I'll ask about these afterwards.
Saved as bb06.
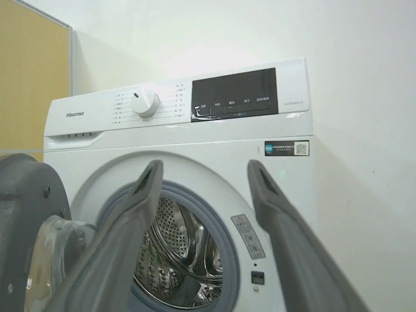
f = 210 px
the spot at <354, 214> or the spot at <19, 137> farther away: spot at <19, 137>
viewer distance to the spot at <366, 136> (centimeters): 72.9
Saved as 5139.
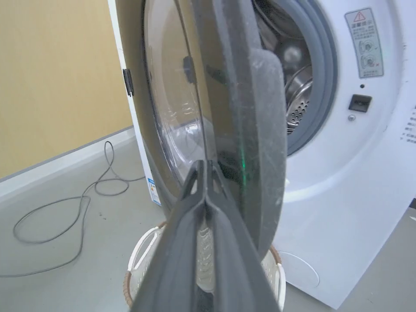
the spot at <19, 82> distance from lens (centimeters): 77.8
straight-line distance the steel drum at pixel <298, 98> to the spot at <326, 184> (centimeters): 39.1
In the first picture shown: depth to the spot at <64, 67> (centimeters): 107.2
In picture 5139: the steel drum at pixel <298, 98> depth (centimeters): 66.4
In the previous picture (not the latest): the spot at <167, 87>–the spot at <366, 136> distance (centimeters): 69.6
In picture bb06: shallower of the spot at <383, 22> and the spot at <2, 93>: spot at <383, 22>
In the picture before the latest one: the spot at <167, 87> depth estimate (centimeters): 41.9
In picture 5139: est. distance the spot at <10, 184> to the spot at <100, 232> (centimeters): 54.1
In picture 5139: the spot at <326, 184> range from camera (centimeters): 35.5
